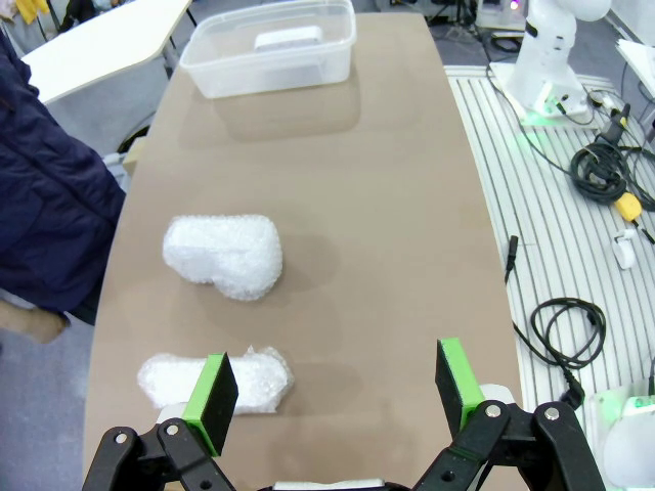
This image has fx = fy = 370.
range to the spot at pixel [225, 30] = 0.695 meters
more distant: the spot at pixel [247, 105] or the spot at pixel [314, 336] = The spot at pixel [247, 105]
the spot at pixel [592, 94] depth (from camera) = 0.762 meters
camera-nearest of the spot at pixel [493, 32] and the spot at pixel [534, 93] = The spot at pixel [534, 93]
